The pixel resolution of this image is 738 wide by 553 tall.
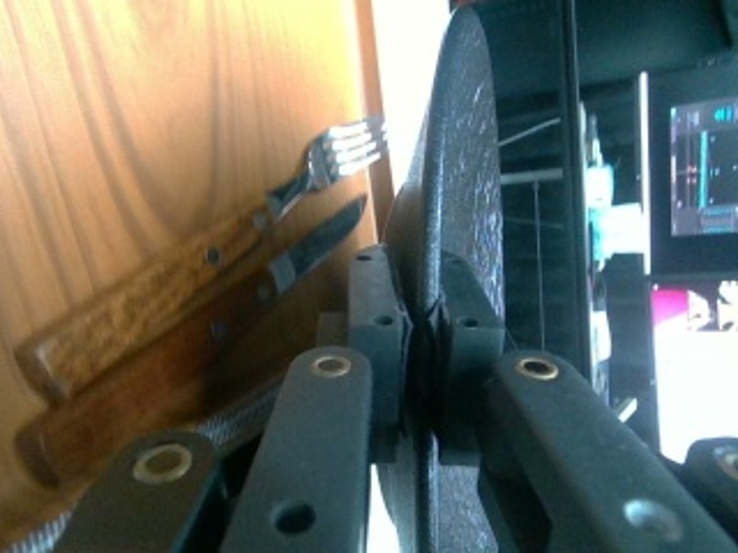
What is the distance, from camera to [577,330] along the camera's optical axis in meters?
1.228

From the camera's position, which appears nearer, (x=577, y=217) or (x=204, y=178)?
(x=204, y=178)

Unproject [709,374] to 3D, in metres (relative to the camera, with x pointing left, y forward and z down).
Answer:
(-1.035, 1.526, 0.298)

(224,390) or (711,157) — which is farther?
(711,157)

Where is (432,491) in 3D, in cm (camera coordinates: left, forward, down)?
(-1.0, 8.2, 3.5)

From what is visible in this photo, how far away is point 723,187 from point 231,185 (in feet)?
5.408

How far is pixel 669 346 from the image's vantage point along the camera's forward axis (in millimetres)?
1570

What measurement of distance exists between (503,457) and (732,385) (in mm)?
1810

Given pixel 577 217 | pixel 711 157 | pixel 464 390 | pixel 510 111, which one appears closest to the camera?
pixel 464 390

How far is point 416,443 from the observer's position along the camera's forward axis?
0.085m

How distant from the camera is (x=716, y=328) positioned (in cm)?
151.9

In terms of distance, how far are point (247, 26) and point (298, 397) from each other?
178 millimetres

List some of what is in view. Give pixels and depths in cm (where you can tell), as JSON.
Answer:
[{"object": "plate", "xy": [464, 173]}, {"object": "tray", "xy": [49, 139], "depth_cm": 12.5}, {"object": "lit monitor", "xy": [718, 162], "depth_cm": 141.2}, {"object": "wooden-handled fork", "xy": [326, 157], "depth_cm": 24.4}]

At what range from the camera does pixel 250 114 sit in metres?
0.196

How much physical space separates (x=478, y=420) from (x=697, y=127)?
5.446 feet

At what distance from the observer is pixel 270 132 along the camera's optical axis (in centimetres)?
20.7

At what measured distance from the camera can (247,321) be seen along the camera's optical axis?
0.583ft

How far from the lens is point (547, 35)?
163.8cm
